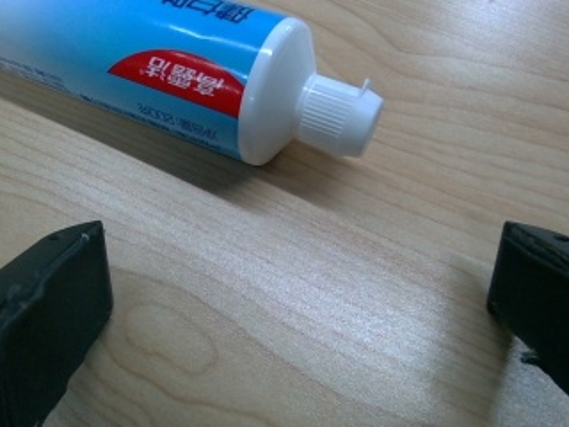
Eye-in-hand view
the white cap at column 338, row 105 physical width (mm):
18
distance camera to the blue toothpaste tube at column 198, row 66 (mm):
89
range the blue toothpaste tube at column 198, row 66 to the white cap at column 338, row 105 (mm):
34
